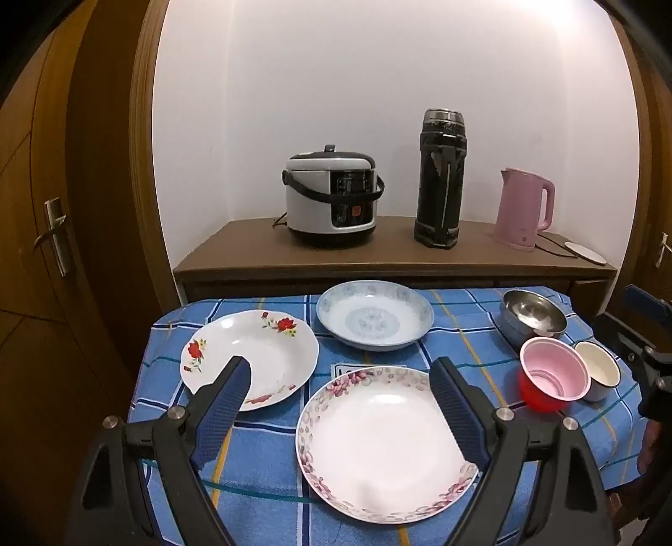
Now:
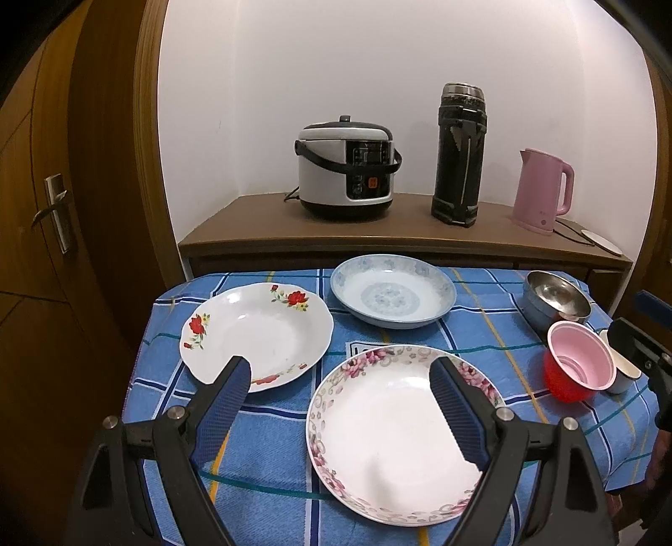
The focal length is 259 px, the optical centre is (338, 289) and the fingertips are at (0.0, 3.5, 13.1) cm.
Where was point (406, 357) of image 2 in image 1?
[385, 377]
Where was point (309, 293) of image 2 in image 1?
[296, 320]
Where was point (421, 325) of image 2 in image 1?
[400, 347]
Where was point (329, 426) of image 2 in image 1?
[316, 439]
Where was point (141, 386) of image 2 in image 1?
[144, 405]
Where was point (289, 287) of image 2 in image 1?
[278, 314]
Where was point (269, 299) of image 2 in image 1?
[260, 325]
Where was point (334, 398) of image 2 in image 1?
[320, 414]
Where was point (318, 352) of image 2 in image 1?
[305, 374]
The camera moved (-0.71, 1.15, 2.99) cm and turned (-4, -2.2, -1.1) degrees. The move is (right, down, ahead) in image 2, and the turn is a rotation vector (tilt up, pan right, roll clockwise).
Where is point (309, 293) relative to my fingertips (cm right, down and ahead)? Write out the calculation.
Match in image 1: (296, 320)
Lens distortion: small
Corrected for the turn = (296, 320) rotated by (4, 2.2, 1.1) degrees = (306, 301)
Shift in y = 301 - 293 = 8 px, too small to triangulate
Estimated depth ≈ 32.9 cm
Right of the camera = (x - centre x) × depth / focal length = (309 - 338) × 32.9 / 259 = -3.7 cm
Down from the camera = (y - centre y) × depth / focal length = (293 - 289) × 32.9 / 259 = 0.5 cm
From the fingertips = (right, down, depth) - fingertips = (-3.7, 0.5, 32.9) - (0.0, 3.5, 13.1) = (-3.7, -3.0, 19.8) cm
Between the fingers? no
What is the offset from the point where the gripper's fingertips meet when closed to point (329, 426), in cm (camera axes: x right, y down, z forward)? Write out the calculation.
Match in image 1: (316, 439)
Lens distortion: too large to triangulate
Estimated depth ≈ 19.5 cm
Right of the camera ≈ -0.8 cm
Down from the camera ≈ 11.4 cm
From the fingertips = (right, down, depth) - fingertips = (-0.8, 11.4, 19.5) - (0.0, 3.5, 13.1) = (-0.8, 7.9, 6.4) cm
Between the fingers? no
